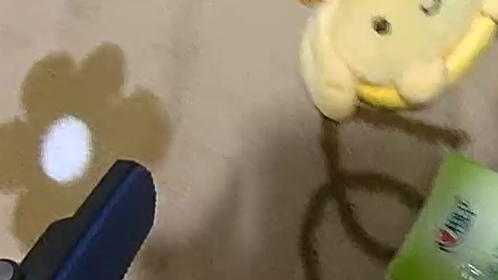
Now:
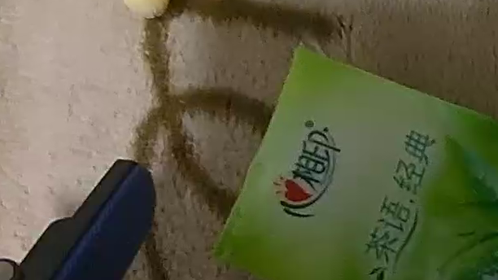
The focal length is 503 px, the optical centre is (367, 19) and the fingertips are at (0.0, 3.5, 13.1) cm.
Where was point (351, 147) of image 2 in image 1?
[481, 213]
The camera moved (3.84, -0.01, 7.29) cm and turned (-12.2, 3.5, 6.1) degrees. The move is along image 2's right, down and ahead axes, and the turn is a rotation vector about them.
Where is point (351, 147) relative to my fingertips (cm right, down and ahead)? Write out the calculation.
Match in image 1: (481, 213)
Lens distortion: too large to triangulate
Depth by eye ≈ 10.3 cm
Right of the camera = (x - centre x) · depth / focal length = (351 - 367) · 10.3 / 503 = -0.3 cm
Down from the camera = (y - centre y) · depth / focal length = (147 - 19) · 10.3 / 503 = 2.6 cm
Offset = (right, down, depth) - fingertips = (-0.3, 2.6, 10.3) - (0.0, 3.5, 13.1) = (-0.3, -0.9, -2.8) cm
Between the fingers? maybe
